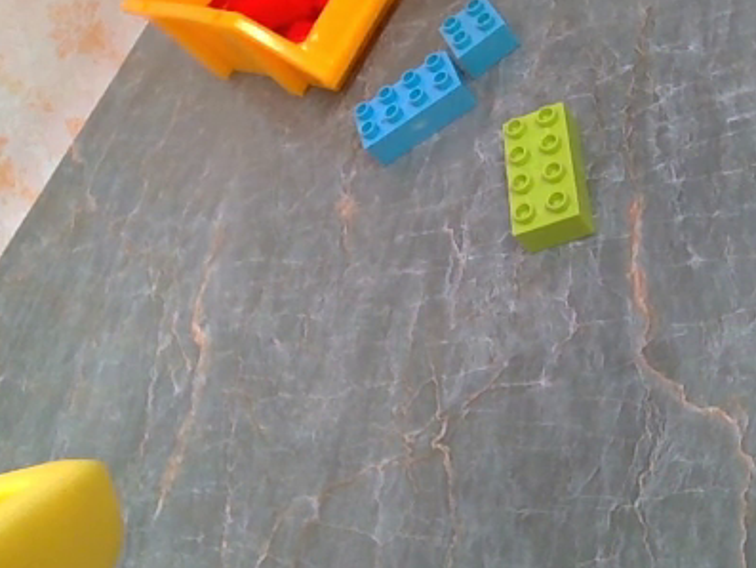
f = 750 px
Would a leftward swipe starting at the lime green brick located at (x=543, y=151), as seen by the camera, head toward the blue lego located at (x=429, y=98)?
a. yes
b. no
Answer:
a
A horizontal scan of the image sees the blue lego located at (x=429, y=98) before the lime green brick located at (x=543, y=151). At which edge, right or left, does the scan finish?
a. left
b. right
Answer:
b
